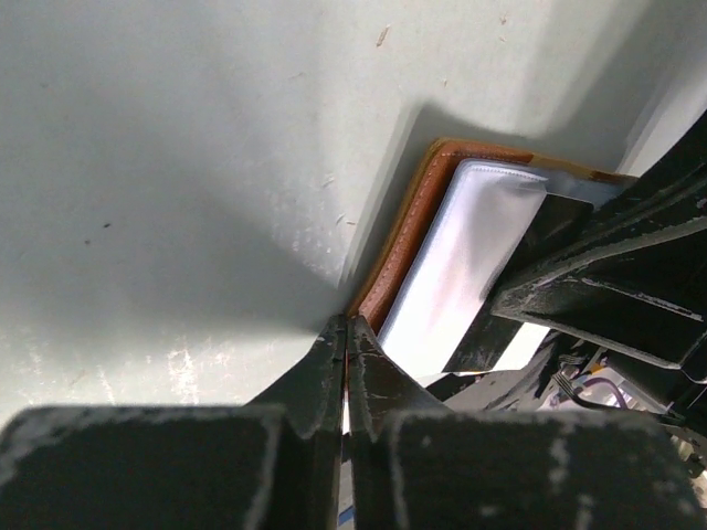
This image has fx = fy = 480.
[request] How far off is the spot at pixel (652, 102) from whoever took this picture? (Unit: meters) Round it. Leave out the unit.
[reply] 0.21
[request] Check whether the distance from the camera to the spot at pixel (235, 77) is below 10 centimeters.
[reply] Yes
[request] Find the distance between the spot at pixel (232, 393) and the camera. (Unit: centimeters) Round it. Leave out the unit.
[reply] 14
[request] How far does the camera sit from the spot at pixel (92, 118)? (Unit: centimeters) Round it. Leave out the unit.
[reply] 7
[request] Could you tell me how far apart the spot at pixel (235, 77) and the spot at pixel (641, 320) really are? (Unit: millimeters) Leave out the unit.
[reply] 176
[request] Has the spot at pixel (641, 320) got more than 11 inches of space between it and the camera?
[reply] No
